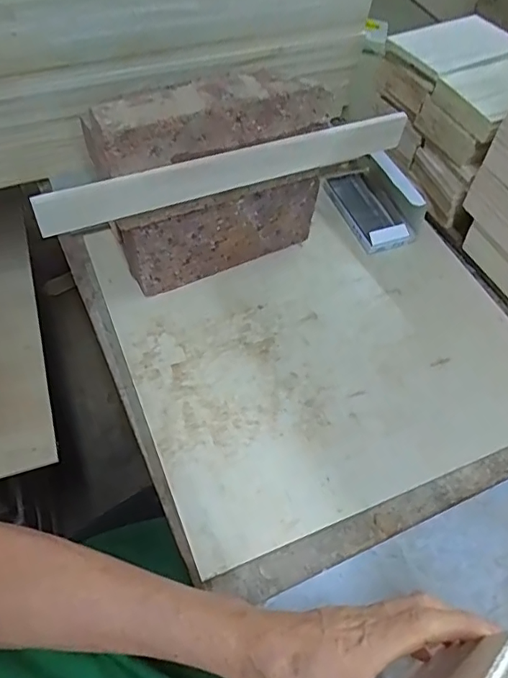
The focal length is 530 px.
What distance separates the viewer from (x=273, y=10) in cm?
58.6

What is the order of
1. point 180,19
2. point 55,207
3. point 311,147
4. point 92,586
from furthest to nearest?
point 180,19
point 311,147
point 55,207
point 92,586

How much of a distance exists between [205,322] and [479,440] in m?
0.291

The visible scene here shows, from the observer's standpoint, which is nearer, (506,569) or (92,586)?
(92,586)

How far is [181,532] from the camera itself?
0.435 metres

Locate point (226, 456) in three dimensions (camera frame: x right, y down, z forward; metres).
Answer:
(-0.025, 0.105, 0.467)

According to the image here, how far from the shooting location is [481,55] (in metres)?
0.584

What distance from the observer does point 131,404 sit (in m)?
0.497

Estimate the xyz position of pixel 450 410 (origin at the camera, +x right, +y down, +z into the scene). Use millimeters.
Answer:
(190, 69, 508)

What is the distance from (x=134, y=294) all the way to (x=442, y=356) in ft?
1.085

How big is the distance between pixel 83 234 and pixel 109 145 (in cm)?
23.5

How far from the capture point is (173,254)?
20.59 inches

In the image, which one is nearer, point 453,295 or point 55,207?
point 55,207

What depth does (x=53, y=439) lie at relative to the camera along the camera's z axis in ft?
2.318

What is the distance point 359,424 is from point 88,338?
887 millimetres

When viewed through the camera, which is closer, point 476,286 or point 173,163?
point 173,163

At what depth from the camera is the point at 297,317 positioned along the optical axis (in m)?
0.556

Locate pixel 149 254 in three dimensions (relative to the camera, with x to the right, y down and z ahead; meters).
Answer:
(-0.101, -0.081, 0.506)

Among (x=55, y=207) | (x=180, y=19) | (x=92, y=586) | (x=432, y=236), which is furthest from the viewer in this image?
(x=432, y=236)

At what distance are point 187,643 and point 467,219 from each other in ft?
1.697

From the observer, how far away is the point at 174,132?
407 millimetres

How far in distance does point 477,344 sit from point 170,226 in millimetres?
333

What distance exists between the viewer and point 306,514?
0.440 m
